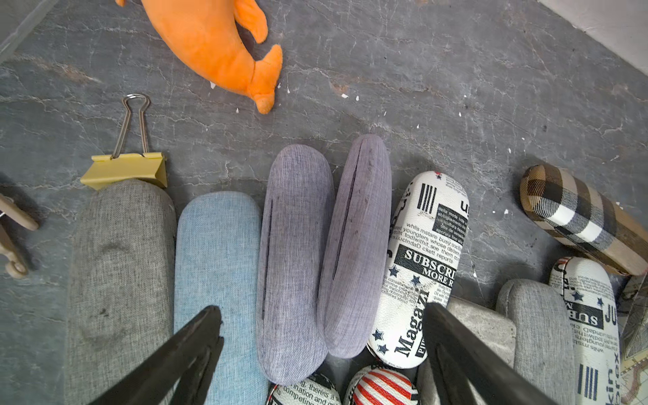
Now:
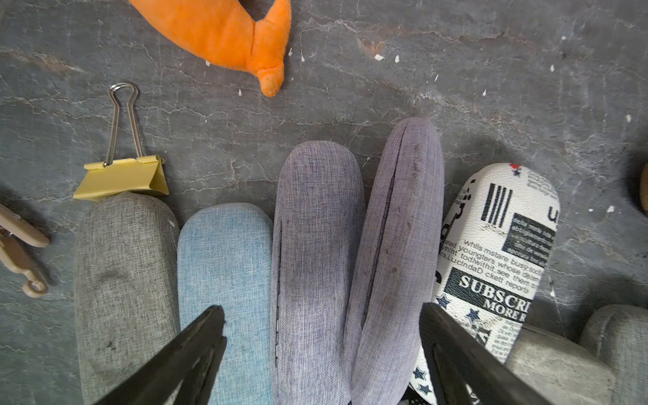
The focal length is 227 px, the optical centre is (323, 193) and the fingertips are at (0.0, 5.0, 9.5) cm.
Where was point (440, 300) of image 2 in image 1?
[392, 270]
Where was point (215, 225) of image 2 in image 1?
[214, 206]
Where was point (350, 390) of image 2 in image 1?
[324, 330]
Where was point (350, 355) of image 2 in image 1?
[324, 302]
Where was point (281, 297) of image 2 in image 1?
[270, 258]
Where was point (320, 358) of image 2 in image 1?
[300, 309]
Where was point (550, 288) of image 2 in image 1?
[473, 270]
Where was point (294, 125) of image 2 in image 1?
[280, 138]
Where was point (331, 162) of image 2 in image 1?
[311, 160]
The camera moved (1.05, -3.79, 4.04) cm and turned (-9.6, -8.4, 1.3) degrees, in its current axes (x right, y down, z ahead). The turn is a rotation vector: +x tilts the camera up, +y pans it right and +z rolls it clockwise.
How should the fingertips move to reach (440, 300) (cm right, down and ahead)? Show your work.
In image 1: (392, 270)
Lens distortion: small
Without the rotation = (392, 270) rotated by (9.6, 8.4, -1.3) degrees = (428, 231)
Parallax in y = 231 - 300 = -69 px
Pixels from centre = 231 - 193 = 38 px
Depth = (focal length × move down - pixels from centre × move ahead) / parallax = (227 × (-3.79) - 38 × 4.04) / (-69) = (-860.33 - 153.52) / (-69) = -1013.85 / (-69) = 14.7 cm
Right of the camera ≈ 7.7 cm
Down from the camera ≈ 6.4 cm
Offset = (right, down, depth) - fingertips = (7.7, 6.4, 14.7) - (0.0, 5.0, 9.5) = (7.7, 1.4, 5.2) cm
Is that point where the fingertips would close? no
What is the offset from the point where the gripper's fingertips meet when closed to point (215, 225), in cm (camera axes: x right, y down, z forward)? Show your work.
In image 1: (214, 206)
Lens distortion: small
Without the rotation = (214, 206) rotated by (9.6, 8.4, -1.3) degrees = (252, 170)
Parallax in y = 170 - 225 = -55 px
Pixels from centre = 170 - 193 = -23 px
Depth = (focal length × move down - pixels from centre × move ahead) / parallax = (227 × (-3.79) - (-23) × 4.04) / (-55) = (-860.33 - (-92.92)) / (-55) = -767.41 / (-55) = 14.0 cm
Right of the camera ≈ -6.6 cm
Down from the camera ≈ 1.8 cm
Offset = (right, down, depth) - fingertips = (-6.6, 1.8, 14.0) - (0.0, 5.0, 9.5) = (-6.6, -3.2, 4.5) cm
Is that point where the fingertips would close? no
